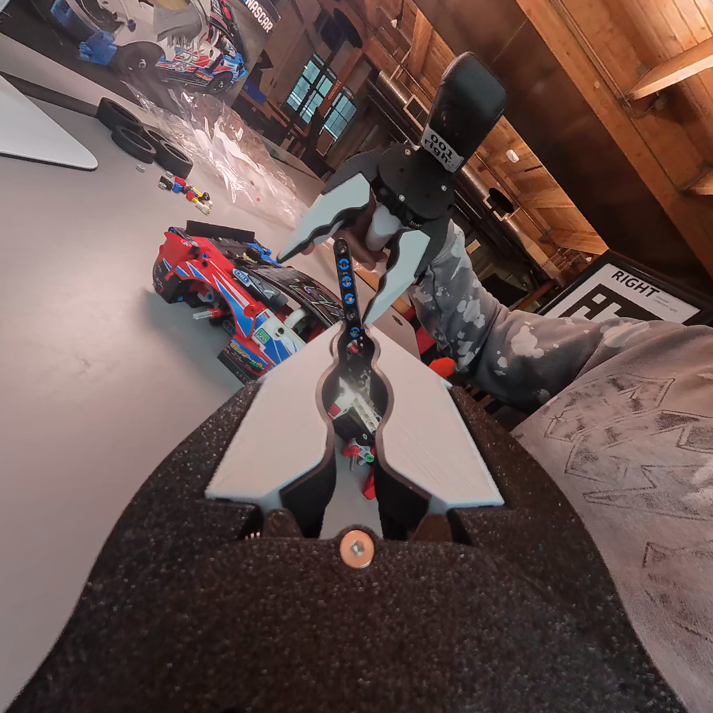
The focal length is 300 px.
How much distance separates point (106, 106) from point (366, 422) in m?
0.475

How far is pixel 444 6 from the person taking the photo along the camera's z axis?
330.5 centimetres

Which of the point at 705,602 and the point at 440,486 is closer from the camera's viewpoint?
the point at 440,486

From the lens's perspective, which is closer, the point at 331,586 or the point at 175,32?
the point at 331,586

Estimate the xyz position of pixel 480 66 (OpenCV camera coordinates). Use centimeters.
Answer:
(7.6, -17.7, 18.3)

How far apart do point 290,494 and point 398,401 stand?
40 millimetres

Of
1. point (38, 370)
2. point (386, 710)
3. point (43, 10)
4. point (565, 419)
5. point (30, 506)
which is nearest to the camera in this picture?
point (386, 710)

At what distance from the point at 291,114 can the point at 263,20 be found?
193.03 inches

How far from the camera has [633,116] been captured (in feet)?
10.043

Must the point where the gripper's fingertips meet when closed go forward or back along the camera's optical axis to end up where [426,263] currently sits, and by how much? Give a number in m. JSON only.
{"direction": "forward", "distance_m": 0.108}

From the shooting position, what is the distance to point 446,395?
0.092m

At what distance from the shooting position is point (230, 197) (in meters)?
0.476

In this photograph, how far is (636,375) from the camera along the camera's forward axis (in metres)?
0.292

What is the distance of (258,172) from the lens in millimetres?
567

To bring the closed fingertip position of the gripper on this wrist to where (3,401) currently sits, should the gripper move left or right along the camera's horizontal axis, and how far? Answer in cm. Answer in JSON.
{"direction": "left", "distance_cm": 14.6}

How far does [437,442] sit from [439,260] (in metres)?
0.329

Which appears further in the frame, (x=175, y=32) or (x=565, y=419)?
(x=175, y=32)

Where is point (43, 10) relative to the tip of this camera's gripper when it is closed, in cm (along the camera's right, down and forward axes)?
(-36.5, -38.8, 19.5)

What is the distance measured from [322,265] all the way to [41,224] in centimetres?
44.3

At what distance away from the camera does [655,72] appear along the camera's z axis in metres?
2.767

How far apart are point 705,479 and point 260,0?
2.767ft

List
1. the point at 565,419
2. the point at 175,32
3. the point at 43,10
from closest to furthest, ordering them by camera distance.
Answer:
1. the point at 565,419
2. the point at 43,10
3. the point at 175,32

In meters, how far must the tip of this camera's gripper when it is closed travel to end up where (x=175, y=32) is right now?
0.626

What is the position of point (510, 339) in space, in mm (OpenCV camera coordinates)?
(221, -25, 428)

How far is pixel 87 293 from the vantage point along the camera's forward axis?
0.186 meters

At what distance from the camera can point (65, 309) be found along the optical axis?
169mm

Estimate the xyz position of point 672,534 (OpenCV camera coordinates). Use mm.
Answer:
(195, 110, 185)
